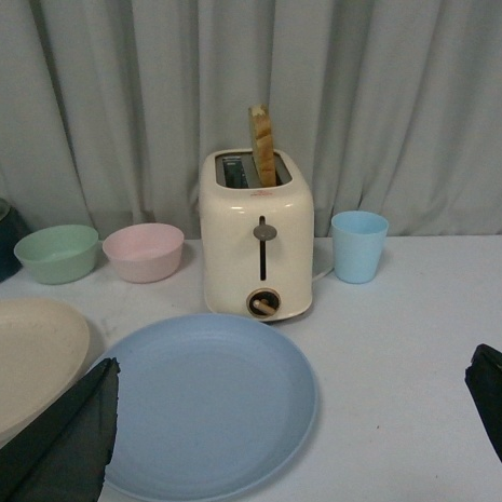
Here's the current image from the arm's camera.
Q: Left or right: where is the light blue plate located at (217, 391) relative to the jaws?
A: left
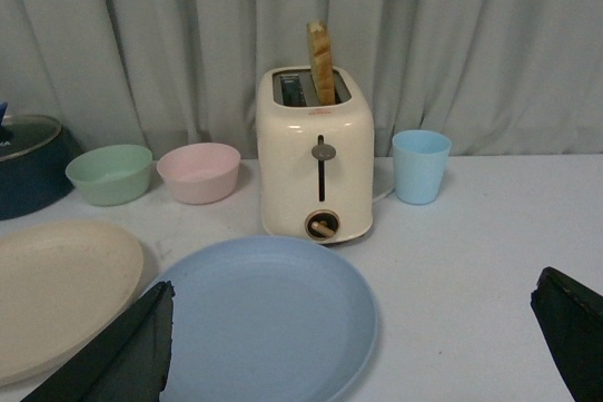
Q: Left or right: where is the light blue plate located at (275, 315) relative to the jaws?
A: left
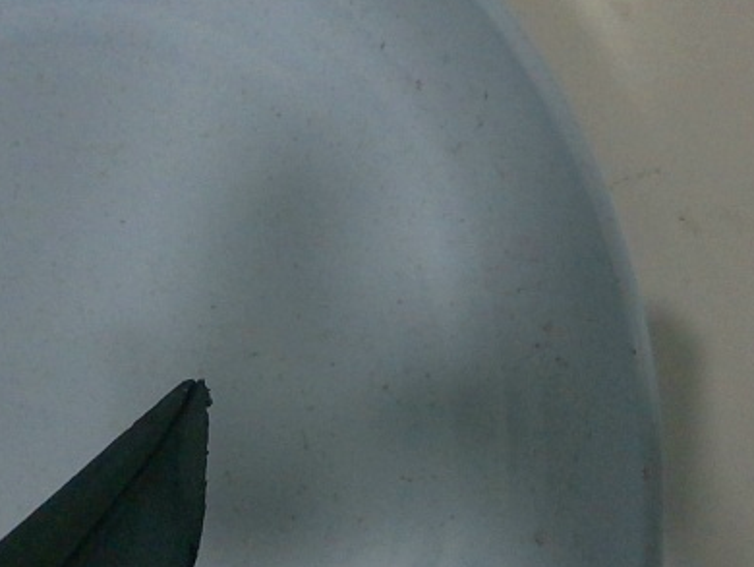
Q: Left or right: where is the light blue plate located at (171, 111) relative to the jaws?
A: left
